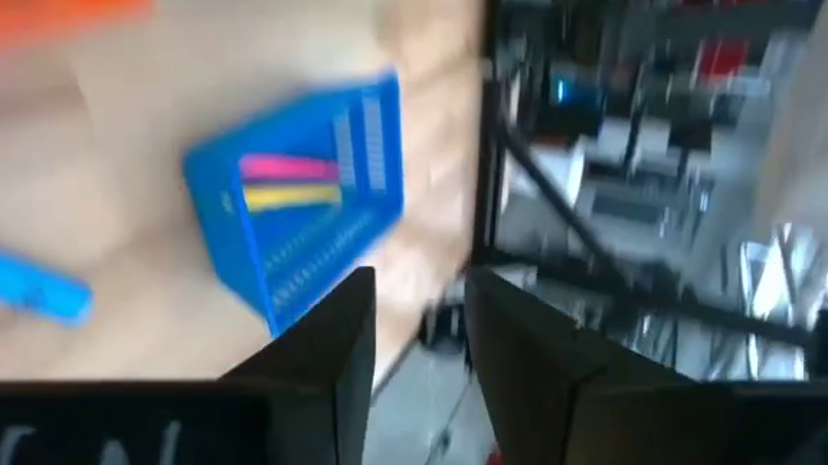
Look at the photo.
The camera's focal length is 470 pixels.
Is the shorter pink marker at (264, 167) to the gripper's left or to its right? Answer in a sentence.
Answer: In this image, the shorter pink marker at (264, 167) sits on the gripper's left.
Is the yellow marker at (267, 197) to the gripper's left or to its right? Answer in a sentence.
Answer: In this image, the yellow marker at (267, 197) sits on the gripper's left.
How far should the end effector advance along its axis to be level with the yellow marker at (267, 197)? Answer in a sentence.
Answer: The approach-axis offset between the TCP and the yellow marker at (267, 197) is 18.1 centimetres.
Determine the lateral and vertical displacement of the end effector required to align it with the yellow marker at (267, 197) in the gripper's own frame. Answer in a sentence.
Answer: Aligning the claw with the yellow marker at (267, 197) in the tool frame takes 8.2 centimetres left and 3.7 centimetres down.
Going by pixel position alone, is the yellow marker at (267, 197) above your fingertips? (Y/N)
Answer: Y.
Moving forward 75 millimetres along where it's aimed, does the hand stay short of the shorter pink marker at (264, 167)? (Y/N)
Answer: Y
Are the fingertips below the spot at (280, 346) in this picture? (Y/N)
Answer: N.
